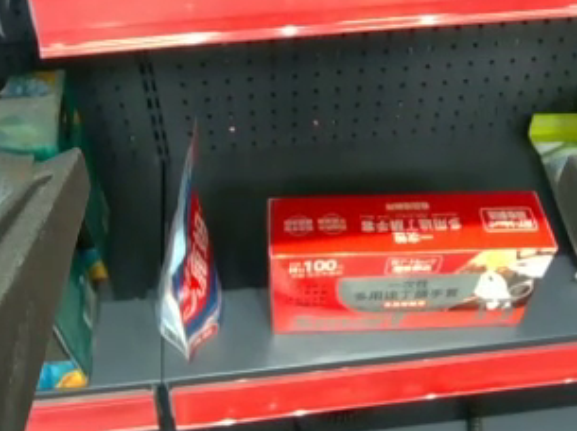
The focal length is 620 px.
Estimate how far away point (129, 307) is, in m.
0.615
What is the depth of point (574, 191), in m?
0.122
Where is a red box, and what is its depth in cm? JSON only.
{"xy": [430, 259], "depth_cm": 51.4}
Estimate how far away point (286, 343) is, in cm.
58.8
